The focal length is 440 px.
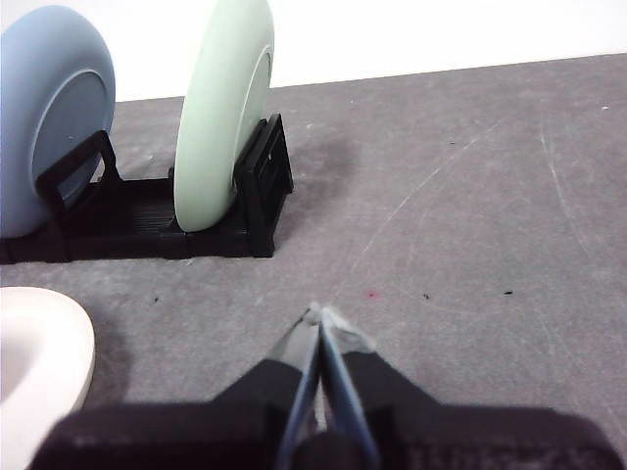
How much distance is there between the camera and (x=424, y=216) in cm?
37.7

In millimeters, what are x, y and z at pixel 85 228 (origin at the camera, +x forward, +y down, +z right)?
(403, -5, -214)

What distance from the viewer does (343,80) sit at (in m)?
0.736

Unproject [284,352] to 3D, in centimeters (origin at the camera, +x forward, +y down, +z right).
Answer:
(9.8, 2.7, -0.8)

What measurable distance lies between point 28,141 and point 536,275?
1.210 feet

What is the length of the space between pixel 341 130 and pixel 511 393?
1.309 ft

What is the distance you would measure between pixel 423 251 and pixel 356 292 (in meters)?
0.067

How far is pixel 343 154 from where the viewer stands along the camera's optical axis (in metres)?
0.501

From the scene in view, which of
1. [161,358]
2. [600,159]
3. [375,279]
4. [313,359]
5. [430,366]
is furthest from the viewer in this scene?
[600,159]

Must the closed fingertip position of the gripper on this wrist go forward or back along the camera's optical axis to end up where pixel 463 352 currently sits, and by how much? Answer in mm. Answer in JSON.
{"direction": "forward", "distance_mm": 124}

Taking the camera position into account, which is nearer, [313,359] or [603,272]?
[313,359]

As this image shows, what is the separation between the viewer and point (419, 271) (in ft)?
1.049

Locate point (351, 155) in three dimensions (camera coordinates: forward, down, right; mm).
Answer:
(496, -88, 34)

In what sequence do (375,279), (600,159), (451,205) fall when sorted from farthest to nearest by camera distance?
(600,159)
(451,205)
(375,279)

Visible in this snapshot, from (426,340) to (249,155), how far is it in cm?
18.1

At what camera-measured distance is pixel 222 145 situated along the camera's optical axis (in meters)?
0.282

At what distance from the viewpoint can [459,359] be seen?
0.832 feet

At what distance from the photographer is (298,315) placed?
29.8 centimetres

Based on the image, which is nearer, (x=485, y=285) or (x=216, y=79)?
(x=216, y=79)

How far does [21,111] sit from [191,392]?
0.220 m

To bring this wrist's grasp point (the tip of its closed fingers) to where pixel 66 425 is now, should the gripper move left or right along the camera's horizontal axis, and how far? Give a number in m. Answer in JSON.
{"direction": "left", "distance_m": 0.031}

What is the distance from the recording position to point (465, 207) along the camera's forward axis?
382 mm

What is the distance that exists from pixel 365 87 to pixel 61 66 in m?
0.461

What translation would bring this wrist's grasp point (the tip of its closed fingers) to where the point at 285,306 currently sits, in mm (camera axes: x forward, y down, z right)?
(172, 25, -25)

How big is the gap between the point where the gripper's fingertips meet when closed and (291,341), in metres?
0.030

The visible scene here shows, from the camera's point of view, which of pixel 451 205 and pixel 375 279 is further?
pixel 451 205

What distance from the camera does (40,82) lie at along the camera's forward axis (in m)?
0.309
